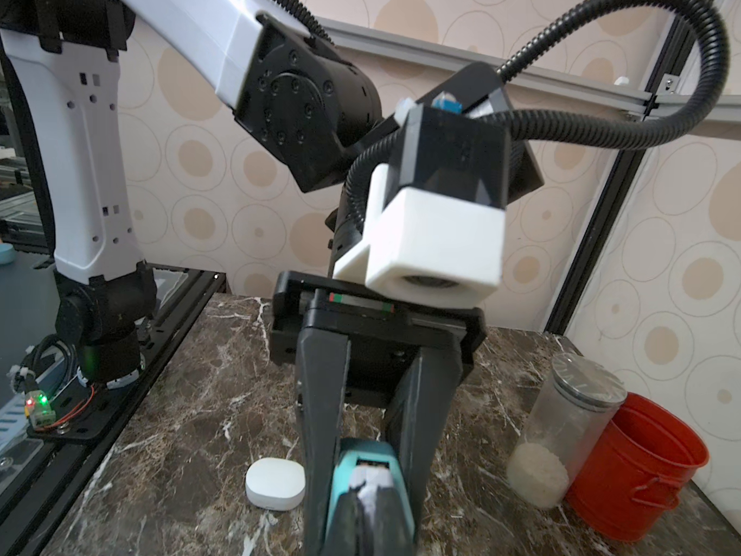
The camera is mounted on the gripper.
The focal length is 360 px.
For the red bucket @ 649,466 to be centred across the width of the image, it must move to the left.
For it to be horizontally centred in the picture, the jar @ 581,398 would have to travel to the left.
